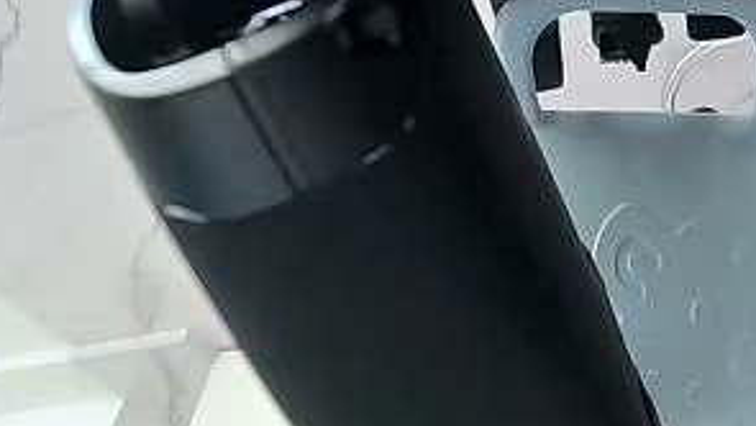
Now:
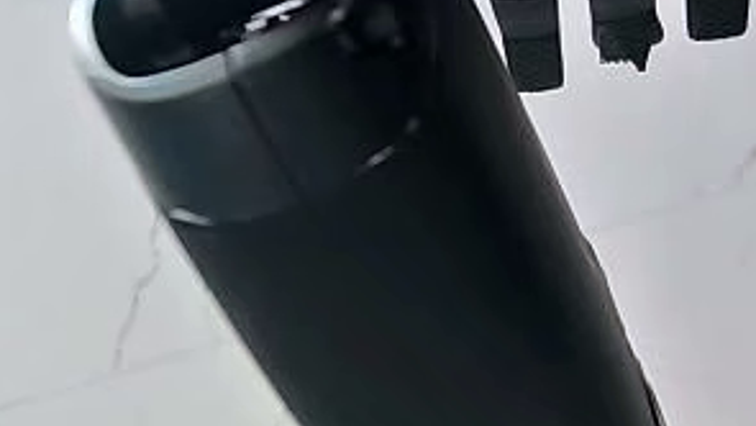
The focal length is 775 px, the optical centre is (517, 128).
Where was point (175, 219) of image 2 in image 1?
on the gripper
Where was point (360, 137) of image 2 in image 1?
on the gripper
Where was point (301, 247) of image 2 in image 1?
on the gripper
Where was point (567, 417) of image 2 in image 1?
on the gripper
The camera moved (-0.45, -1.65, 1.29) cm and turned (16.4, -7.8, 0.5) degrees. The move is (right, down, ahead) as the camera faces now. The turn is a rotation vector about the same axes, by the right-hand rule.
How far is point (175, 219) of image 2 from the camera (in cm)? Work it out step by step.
Same point in image 1: it moves with the camera, so can't triangulate
Depth by eye ≈ 7.4 cm
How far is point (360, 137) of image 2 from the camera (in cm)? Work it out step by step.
Same point in image 1: it moves with the camera, so can't triangulate
Depth by eye ≈ 7.1 cm
